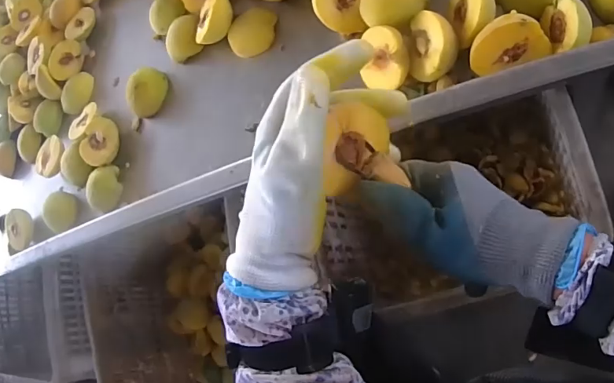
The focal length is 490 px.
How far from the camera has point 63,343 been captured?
810mm

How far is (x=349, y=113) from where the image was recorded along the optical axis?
0.317m

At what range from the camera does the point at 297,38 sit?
47.3cm

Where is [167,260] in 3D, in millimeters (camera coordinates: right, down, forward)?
(-269, 130, 891)

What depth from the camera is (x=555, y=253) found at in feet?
0.841

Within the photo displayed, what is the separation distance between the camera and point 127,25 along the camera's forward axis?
60.4 cm

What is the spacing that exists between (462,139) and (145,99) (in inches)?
17.33

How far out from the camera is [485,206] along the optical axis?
28.0 centimetres

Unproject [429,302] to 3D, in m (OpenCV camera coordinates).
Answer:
(0.129, 0.120, 0.499)

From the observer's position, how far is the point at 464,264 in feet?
0.932

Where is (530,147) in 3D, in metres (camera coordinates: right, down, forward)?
(0.316, -0.063, 0.634)

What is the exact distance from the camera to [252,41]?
481 mm

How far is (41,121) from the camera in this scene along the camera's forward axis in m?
0.627
